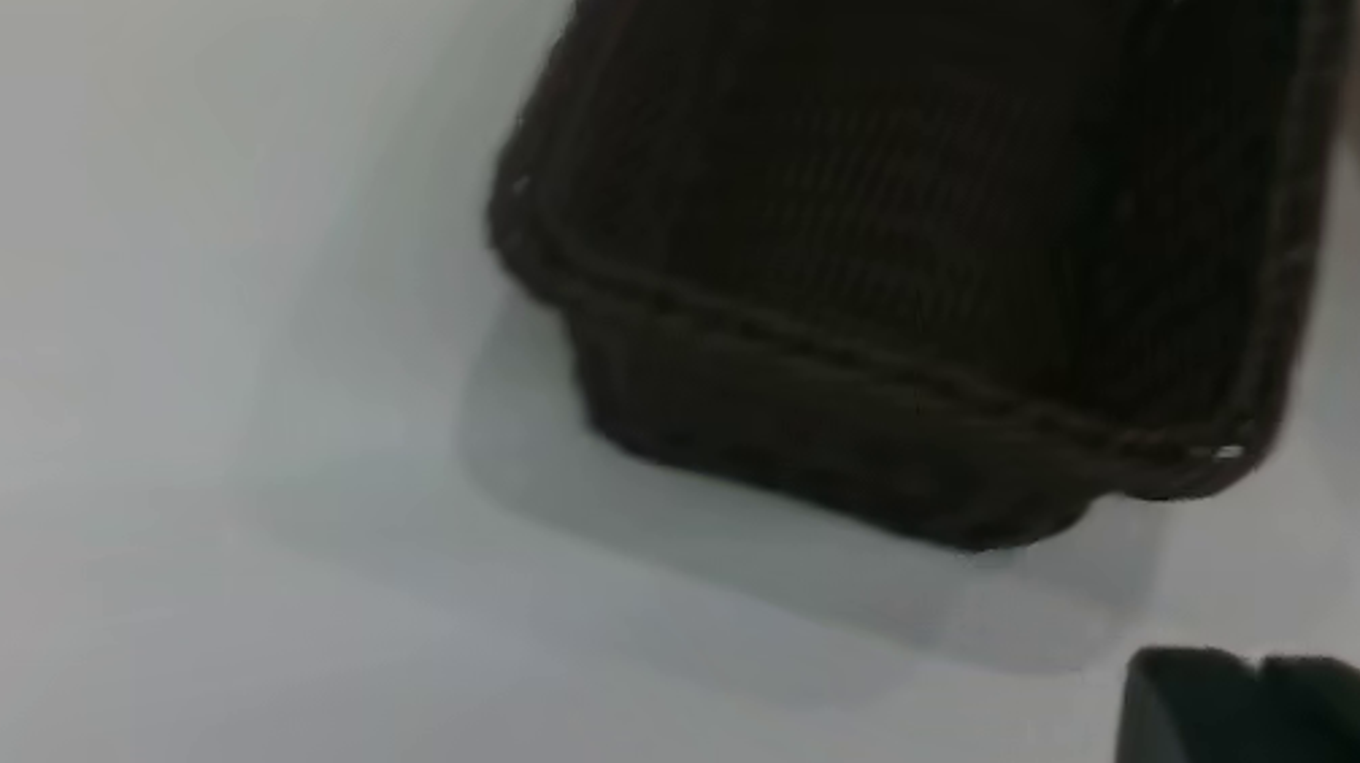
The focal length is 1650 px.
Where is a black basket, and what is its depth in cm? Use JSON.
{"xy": [931, 188], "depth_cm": 54.6}
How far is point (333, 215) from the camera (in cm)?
53.9
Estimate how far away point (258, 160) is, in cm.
55.0
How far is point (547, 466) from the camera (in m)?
0.489
